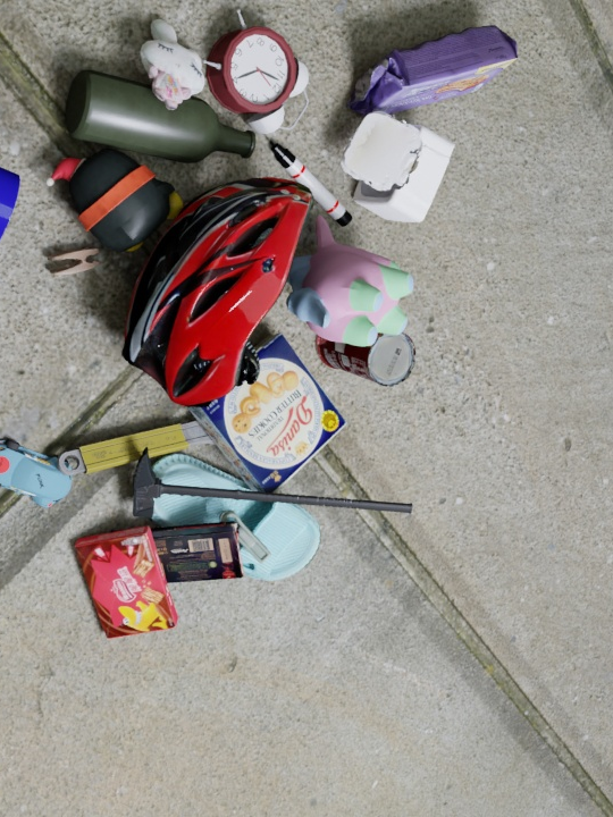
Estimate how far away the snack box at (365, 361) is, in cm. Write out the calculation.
Opposite edges: (319, 358), (415, 354)
Actual size ≈ 11.8 cm
Size in pixels = √((415 - 319)² + (358 - 354)²) = 96 px
Focal length ≈ 1040 px
Depth = focal length × actual size / size in pixels = 1040 × 11.8 / 96 = 127.8 cm
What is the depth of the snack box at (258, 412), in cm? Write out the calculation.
Opposite edges: (257, 349), (327, 443)
Actual size ≈ 14.1 cm
Size in pixels = √((327 - 257)² + (443 - 349)²) = 117 px
Depth = focal length × actual size / size in pixels = 1040 × 14.1 / 117 = 125.3 cm
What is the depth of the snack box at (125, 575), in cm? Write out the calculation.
Opposite edges: (109, 532), (141, 633)
Actual size ≈ 12.6 cm
Size in pixels = √((141 - 109)² + (633 - 532)²) = 106 px
Depth = focal length × actual size / size in pixels = 1040 × 12.6 / 106 = 123.6 cm
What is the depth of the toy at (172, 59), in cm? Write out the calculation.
Opposite edges: (150, 25), (206, 84)
Actual size ≈ 8.5 cm
Size in pixels = √((206 - 150)² + (84 - 25)²) = 81 px
Depth = focal length × actual size / size in pixels = 1040 × 8.5 / 81 = 109.1 cm
